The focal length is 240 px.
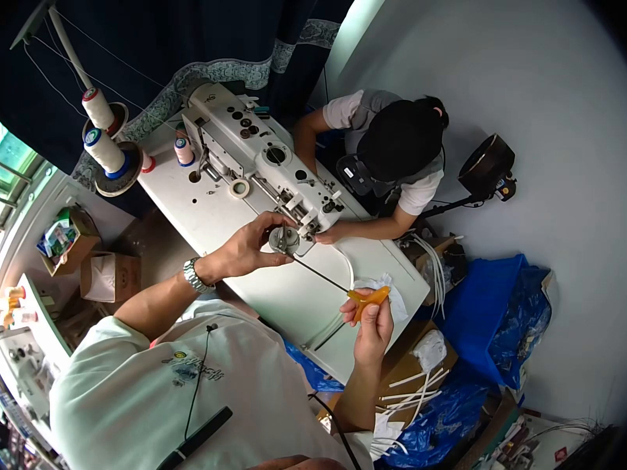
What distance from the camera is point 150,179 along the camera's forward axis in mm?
670

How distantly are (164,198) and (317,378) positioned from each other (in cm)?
109.3

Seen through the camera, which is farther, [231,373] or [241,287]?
[241,287]

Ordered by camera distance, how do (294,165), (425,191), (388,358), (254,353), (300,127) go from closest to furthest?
1. (254,353)
2. (294,165)
3. (425,191)
4. (300,127)
5. (388,358)

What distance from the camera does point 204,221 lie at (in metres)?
0.70

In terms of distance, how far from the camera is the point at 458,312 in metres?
1.30

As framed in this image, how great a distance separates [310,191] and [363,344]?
0.38 m

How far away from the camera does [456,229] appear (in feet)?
4.63

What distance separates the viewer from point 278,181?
0.60 metres

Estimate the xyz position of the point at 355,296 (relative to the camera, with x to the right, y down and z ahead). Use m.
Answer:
(0.065, 0.095, 0.362)

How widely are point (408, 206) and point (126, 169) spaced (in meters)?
0.81

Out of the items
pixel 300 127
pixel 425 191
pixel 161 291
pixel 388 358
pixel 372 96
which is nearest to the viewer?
pixel 161 291

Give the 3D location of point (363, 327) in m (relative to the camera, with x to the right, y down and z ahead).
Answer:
(0.077, 0.139, 0.340)

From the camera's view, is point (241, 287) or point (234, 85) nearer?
point (241, 287)

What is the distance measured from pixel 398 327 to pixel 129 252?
61.14 inches

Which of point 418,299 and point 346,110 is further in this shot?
point 418,299

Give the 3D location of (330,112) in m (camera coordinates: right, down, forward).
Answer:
(0.060, -0.404, 0.725)

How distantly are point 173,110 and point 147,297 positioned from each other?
0.77 meters

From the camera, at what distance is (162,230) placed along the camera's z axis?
1.32 meters

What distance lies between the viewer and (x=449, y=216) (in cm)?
140.6

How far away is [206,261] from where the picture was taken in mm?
348

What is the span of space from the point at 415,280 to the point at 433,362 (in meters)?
0.48

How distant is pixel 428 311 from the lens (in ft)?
4.29
